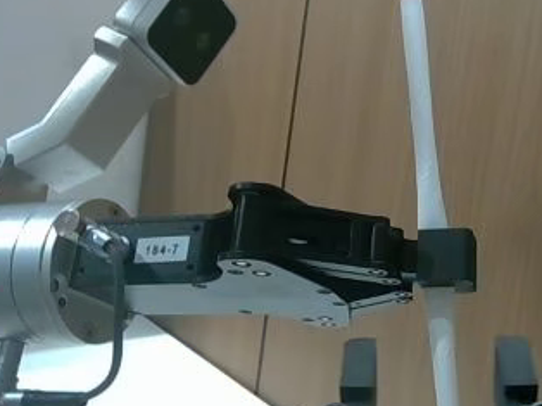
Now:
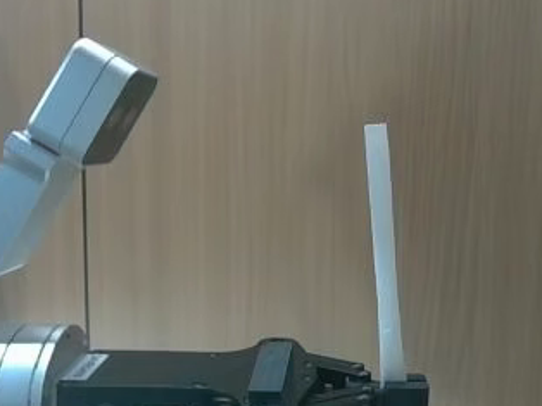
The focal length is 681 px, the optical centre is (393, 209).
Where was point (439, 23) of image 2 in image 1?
out of view
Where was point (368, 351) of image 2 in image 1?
out of view
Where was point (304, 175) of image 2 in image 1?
[500, 237]
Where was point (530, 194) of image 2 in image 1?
out of view
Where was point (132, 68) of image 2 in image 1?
moved
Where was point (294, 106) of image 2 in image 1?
[498, 168]
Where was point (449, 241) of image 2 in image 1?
out of view
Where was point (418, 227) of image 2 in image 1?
out of view
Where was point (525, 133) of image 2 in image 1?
out of view
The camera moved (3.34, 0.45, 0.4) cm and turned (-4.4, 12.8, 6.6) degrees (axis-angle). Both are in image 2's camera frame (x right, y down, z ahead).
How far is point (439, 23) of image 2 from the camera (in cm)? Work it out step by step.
Match in image 1: out of view, so can't triangulate
Depth by eye ≈ 45.0 cm
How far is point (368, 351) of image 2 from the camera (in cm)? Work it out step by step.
Match in image 1: out of view, so can't triangulate
Depth by eye ≈ 51.9 cm
